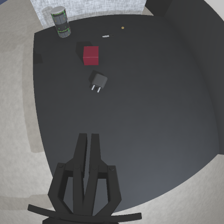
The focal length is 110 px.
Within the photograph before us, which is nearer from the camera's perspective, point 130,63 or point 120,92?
point 120,92

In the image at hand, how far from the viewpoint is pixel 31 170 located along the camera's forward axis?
861 millimetres

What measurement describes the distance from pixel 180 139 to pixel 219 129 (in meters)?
0.284

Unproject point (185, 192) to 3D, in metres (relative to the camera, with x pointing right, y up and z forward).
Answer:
(0.981, -1.019, 1.023)

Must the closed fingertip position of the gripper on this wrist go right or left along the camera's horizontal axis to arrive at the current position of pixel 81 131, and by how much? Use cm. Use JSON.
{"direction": "left", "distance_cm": 6.4}

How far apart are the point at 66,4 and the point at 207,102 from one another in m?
0.934

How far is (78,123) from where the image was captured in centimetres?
32.8

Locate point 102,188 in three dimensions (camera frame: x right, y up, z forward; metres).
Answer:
(-0.022, -0.241, 0.305)

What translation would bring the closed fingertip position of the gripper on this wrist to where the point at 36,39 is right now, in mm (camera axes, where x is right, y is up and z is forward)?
(-299, 358, 226)

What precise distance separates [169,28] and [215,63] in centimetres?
31.0

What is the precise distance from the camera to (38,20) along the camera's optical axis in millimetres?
1159

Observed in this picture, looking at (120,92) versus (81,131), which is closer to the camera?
(81,131)

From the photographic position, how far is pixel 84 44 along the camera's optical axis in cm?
37.5

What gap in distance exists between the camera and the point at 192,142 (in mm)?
369

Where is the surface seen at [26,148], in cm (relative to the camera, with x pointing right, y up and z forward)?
(-85.6, -37.3, 89.2)

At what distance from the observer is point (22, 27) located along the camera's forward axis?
1.107m

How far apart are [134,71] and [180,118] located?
24.3cm

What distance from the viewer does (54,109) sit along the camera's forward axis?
0.325m

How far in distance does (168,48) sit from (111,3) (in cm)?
51.2

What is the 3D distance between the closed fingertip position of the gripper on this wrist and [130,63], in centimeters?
33.7

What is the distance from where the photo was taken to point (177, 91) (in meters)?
0.392

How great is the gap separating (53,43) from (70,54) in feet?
0.355

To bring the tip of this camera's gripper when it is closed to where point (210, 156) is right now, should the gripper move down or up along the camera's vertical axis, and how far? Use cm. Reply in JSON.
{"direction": "down", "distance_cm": 17.2}

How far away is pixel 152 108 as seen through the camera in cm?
36.6
